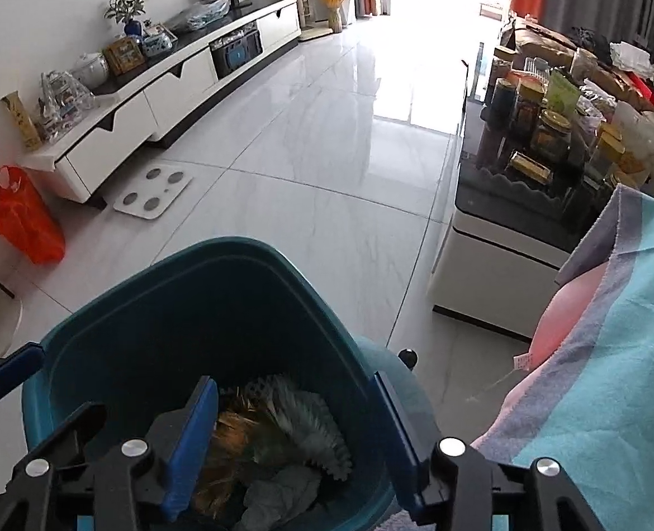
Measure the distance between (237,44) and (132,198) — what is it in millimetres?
1097

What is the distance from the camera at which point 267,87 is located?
179.0cm

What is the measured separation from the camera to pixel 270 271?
0.673 feet

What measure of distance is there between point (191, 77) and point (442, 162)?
1.24 m

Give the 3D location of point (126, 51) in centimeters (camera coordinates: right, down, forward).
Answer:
(-87.5, -102.6, 115.3)

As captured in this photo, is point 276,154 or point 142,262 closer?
point 142,262

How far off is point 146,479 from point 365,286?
93.5 centimetres

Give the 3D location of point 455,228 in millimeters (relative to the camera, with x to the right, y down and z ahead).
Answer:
(249, -74, 629)

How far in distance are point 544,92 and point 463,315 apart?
2.086 ft

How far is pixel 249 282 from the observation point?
21.8cm

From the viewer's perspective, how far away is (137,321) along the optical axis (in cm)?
20.6

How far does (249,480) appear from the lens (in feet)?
0.85

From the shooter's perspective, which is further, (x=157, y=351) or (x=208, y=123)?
(x=208, y=123)

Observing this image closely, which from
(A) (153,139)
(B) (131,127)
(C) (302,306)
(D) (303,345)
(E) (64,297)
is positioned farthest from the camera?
(A) (153,139)

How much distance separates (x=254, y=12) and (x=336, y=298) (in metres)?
1.85

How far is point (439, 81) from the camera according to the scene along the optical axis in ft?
6.06

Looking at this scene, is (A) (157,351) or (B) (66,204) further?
(B) (66,204)

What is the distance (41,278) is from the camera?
40.67 inches

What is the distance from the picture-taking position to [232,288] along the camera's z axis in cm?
22.3

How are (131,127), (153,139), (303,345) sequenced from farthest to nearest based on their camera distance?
(153,139) → (131,127) → (303,345)

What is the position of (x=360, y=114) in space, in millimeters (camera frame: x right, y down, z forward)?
(178, -747, 1574)

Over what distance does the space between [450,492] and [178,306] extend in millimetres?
205

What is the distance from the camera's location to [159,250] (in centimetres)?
108.0
